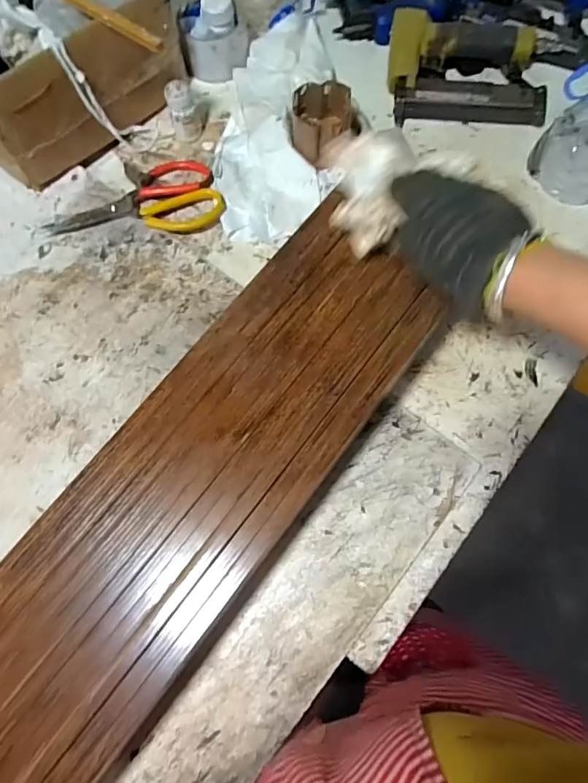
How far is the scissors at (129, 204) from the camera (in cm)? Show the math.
Opposite edges: (45, 226), (214, 224)
Actual span across the view: about 19.9 cm
Apparent span = sqrt((214 - 45)^2 + (226 - 224)^2) = 169 px
Focal length: about 470 px
Distance from the camera = focal length * actual span / apparent span = 470 * 19.9 / 169 = 55.3 cm
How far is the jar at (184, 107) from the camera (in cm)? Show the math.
Opposite edges: (177, 79), (193, 142)
Actual span across the view: about 7.9 cm
Apparent span = sqrt((193 - 177)^2 + (142 - 79)^2) = 65 px
Distance from the camera = focal length * actual span / apparent span = 470 * 7.9 / 65 = 57.1 cm
